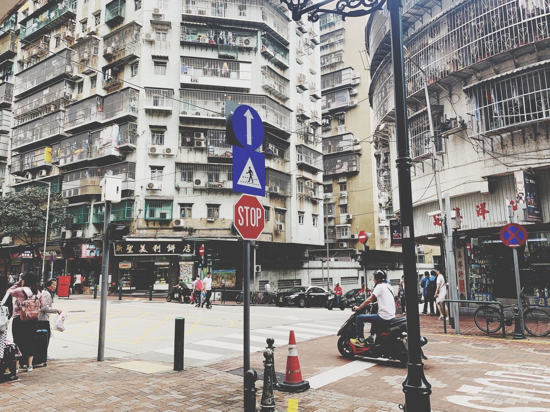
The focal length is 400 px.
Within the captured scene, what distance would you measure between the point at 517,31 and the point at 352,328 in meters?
10.9

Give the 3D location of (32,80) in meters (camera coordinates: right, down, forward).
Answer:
(-23.94, -12.43, 39.81)

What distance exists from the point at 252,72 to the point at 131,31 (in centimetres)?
1000

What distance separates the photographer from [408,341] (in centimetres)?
437

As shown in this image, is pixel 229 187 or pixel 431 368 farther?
pixel 229 187

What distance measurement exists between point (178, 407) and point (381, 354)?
413cm

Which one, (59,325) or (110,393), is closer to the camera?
(110,393)

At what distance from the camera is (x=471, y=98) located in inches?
557

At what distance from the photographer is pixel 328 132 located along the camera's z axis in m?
47.2

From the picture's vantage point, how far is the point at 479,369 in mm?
7145

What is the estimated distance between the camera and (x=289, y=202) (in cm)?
3472

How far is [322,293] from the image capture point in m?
24.2

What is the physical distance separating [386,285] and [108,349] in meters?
6.48

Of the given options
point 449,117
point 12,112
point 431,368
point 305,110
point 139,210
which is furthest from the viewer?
point 12,112

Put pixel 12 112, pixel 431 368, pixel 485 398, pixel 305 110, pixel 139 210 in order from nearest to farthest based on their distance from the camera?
pixel 485 398
pixel 431 368
pixel 139 210
pixel 305 110
pixel 12 112

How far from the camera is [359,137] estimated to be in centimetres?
4459

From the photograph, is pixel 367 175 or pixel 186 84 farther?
pixel 367 175

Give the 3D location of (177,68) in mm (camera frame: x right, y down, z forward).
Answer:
(-7610, -10735, 31594)

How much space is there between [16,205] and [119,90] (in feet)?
43.0

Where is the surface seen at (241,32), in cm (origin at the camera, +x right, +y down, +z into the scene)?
(-272, -1403, 3262)

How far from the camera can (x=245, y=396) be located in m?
4.29

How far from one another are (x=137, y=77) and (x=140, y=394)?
29900 mm

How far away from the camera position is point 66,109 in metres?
35.4
